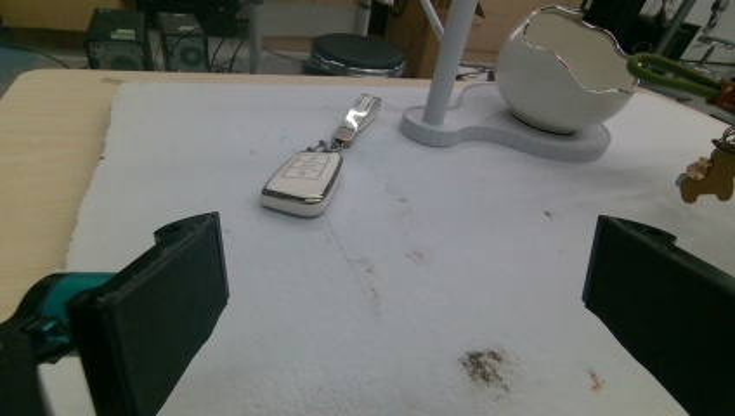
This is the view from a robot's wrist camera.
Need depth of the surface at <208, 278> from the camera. It's about 0.079 m away.
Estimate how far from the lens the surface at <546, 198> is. Roughly 0.309 m from the viewpoint.
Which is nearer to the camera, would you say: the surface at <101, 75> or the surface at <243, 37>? The closer one is the surface at <101, 75>.
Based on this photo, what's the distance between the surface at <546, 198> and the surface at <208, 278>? Straight line: 0.294 m.
